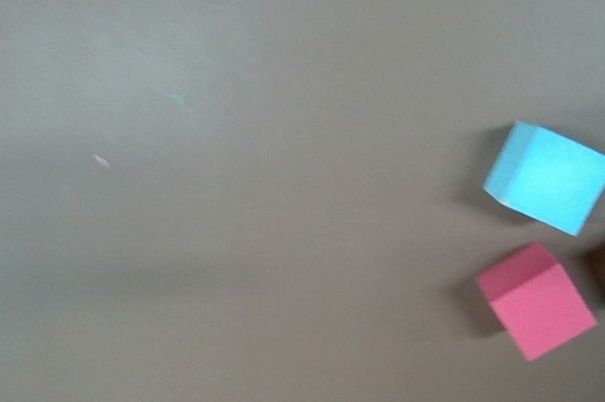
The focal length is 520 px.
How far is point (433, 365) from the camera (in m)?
0.48
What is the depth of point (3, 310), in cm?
49.5
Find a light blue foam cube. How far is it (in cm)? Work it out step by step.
Pixel: (548, 177)
Opposite edges: (532, 217), (567, 138)
Size in pixels = sqrt((567 - 532)^2 + (217 - 138)^2) = 86 px
Real size ≈ 5.9 cm
Depth = focal length * real size / size in pixels = 520 * 5.9 / 86 = 35.7 cm
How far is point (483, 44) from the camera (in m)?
0.39
